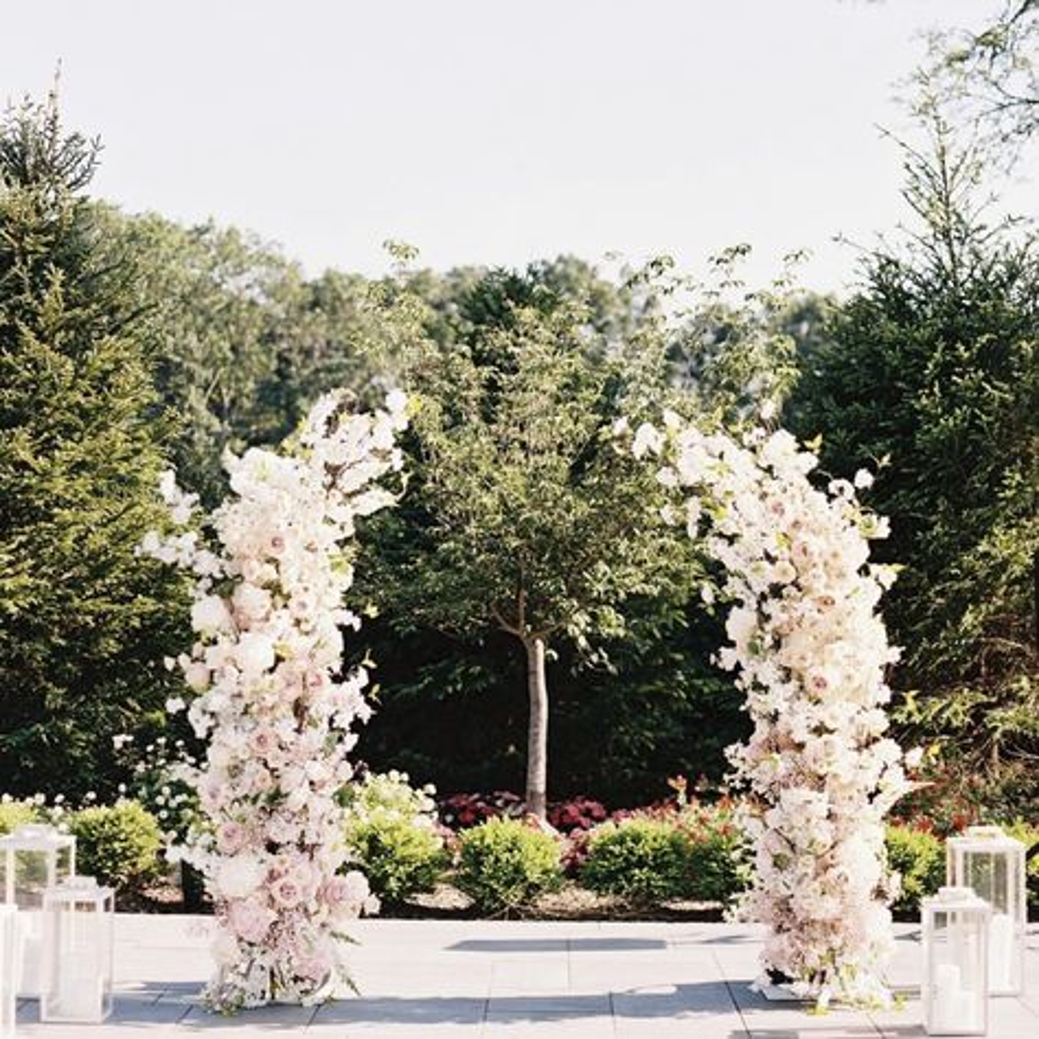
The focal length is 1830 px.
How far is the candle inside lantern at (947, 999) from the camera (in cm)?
769.9
